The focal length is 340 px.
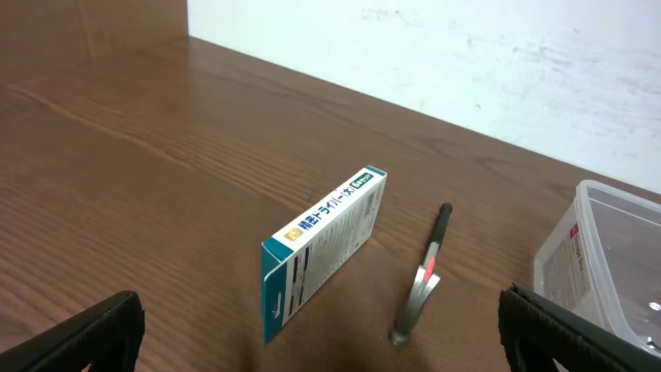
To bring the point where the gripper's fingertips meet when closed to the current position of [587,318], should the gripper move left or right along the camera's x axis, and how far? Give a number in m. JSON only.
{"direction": "right", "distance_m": 0.162}

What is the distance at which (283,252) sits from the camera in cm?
20.5

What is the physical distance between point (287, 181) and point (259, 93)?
0.228 meters

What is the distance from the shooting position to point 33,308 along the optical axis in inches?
8.94

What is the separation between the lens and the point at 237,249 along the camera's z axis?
29.7 cm

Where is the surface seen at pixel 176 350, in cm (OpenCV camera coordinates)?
(-10.5, 11.0, 22.3)

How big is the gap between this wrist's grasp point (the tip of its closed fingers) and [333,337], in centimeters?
17.4

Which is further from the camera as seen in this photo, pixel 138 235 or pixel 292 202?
pixel 292 202

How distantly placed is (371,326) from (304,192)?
16.4 centimetres

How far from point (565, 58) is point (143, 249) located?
585mm

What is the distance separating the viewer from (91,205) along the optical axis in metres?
0.304

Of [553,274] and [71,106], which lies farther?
[71,106]

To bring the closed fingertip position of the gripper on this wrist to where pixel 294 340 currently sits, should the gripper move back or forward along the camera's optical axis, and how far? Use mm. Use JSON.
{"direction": "forward", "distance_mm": 149}

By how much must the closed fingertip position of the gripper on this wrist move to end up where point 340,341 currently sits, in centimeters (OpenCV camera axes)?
(0.7, 8.2, 15.4)

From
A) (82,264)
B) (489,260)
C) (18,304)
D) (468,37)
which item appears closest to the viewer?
(18,304)

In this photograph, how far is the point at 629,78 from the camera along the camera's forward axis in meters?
0.465

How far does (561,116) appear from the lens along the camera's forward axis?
523 mm

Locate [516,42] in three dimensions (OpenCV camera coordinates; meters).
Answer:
(0.273, -0.213, 0.491)

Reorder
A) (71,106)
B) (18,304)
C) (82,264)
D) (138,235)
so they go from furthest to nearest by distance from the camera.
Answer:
(71,106)
(138,235)
(82,264)
(18,304)

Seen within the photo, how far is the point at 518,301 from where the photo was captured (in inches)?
3.24

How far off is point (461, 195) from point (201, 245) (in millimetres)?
311

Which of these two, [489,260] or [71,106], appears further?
[71,106]

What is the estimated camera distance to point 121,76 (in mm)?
501

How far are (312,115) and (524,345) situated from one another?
1.551 feet

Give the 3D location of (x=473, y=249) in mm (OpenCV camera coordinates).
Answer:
(149, 66, 354)

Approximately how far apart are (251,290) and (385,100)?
1.481ft

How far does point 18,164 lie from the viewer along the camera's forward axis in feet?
1.069
